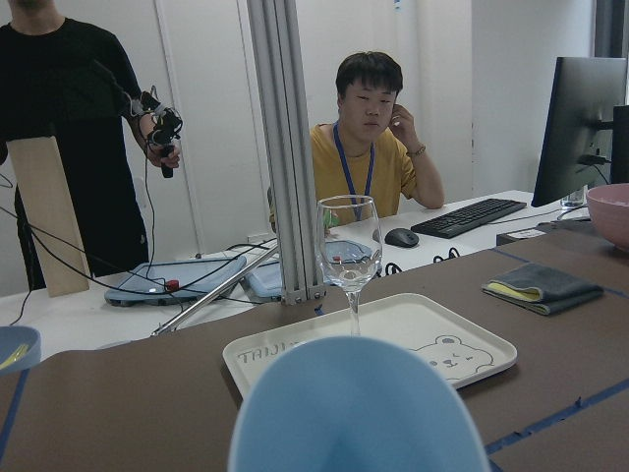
Say the depth of pixel (497, 277). (in mm) Answer in JSON.
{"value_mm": 729}

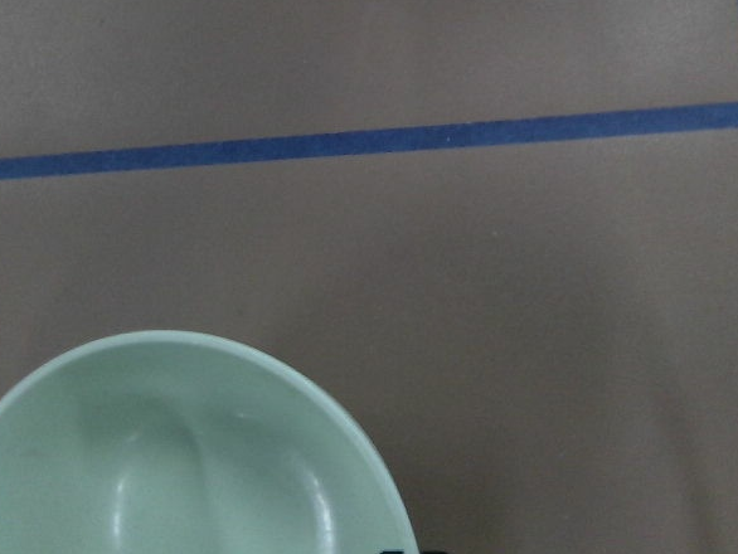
Say the depth of pixel (658, 399). (in mm) Answer in JSON.
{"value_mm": 203}

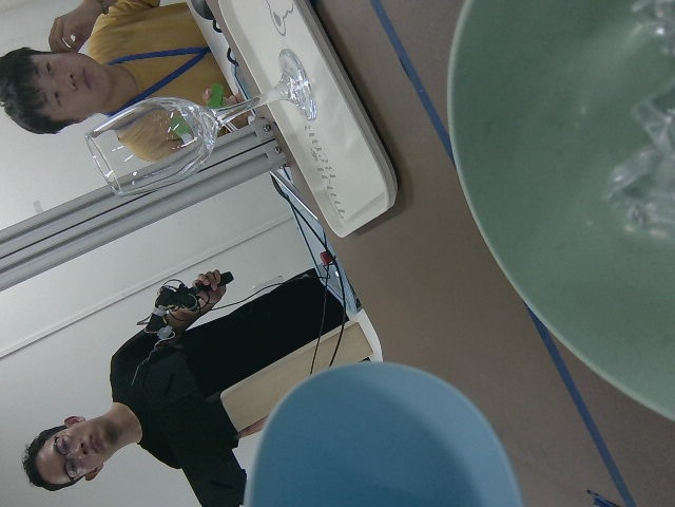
Say the depth of pixel (170, 18). (in mm) Answer in JSON.
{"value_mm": 1344}

